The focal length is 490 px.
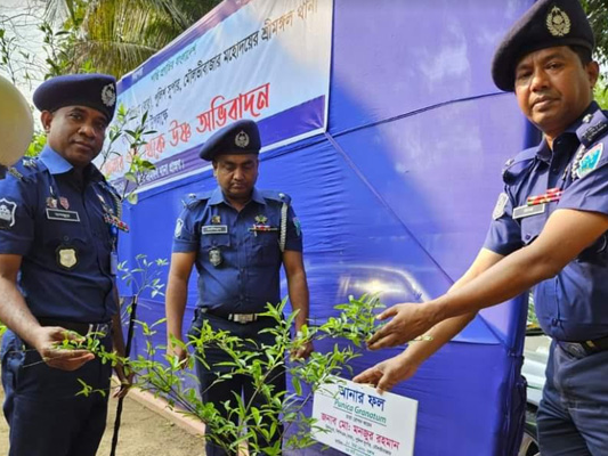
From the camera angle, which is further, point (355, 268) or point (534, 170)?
point (355, 268)

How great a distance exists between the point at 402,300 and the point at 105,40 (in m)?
8.31

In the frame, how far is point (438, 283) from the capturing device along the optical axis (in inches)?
84.9

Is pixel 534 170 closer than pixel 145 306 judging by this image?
Yes

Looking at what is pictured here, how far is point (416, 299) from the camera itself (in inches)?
88.4

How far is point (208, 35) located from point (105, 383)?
2.89 meters

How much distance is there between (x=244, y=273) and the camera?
7.69 ft

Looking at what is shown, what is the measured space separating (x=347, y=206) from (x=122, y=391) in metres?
1.50

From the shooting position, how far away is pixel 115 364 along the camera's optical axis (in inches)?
50.8

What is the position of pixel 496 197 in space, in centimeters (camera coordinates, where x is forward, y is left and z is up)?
(194, -76, 12)

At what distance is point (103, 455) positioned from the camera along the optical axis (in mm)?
3317

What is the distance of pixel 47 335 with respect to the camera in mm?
1287

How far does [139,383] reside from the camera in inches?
47.6

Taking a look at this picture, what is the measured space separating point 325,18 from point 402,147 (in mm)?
932

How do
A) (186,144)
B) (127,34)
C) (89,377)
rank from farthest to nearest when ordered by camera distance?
(127,34)
(186,144)
(89,377)

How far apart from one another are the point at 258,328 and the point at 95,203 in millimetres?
916

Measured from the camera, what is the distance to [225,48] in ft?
11.8

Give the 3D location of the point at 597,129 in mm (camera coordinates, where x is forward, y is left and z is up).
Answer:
(1190, -707, 238)

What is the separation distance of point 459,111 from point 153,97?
3.36m

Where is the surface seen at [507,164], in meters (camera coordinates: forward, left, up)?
(1.58, -0.65, 0.20)

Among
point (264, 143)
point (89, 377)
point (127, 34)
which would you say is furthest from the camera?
point (127, 34)

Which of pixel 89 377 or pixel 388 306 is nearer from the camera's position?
pixel 89 377

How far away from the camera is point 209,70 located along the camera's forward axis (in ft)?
12.3
